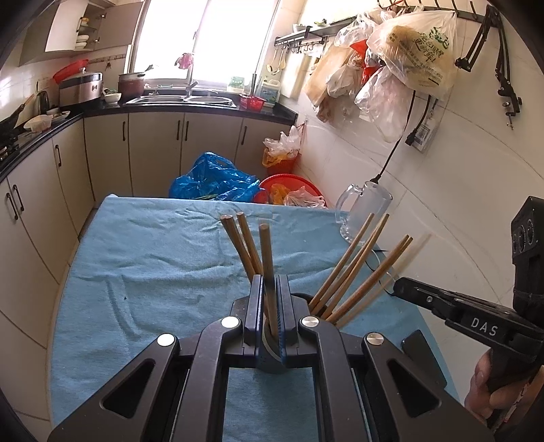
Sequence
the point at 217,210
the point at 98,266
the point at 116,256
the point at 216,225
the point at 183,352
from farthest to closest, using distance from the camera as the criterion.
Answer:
the point at 217,210 → the point at 216,225 → the point at 116,256 → the point at 98,266 → the point at 183,352

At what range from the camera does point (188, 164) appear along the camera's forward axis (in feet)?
4.17

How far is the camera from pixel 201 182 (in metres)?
0.78

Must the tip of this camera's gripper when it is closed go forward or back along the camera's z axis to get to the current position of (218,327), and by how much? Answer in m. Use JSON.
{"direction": "back", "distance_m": 0.053}

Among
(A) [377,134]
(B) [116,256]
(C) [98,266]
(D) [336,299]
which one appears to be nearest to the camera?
(D) [336,299]

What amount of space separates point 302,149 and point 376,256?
2.871 feet

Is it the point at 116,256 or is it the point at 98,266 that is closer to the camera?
the point at 98,266

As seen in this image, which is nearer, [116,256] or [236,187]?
[116,256]

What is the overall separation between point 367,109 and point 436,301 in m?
0.63

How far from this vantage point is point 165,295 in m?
0.28

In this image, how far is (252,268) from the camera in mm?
139

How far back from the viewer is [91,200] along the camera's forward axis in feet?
3.73

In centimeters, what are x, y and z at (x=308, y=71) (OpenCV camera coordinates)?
(24.2, -99.9, 106.2)

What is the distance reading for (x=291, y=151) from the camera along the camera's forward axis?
3.736 ft

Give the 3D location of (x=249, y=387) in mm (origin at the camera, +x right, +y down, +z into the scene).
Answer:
(-27, 206, 209)

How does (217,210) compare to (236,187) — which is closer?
(217,210)

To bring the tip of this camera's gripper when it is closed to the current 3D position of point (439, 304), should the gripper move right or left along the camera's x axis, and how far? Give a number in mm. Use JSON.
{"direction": "right", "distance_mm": 126}

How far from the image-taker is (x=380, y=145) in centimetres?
64.8

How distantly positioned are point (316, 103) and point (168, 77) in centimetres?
135.4

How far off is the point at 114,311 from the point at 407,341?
1.681 ft

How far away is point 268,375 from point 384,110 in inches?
29.54

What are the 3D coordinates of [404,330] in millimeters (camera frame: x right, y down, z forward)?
(278, 215, 330)

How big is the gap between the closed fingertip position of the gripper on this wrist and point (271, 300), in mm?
15

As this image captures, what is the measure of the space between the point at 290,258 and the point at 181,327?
241mm

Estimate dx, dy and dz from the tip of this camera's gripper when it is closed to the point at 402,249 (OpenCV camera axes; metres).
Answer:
(0.131, -0.012, 0.047)

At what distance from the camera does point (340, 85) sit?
69.2cm

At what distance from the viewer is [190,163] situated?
1.27 m
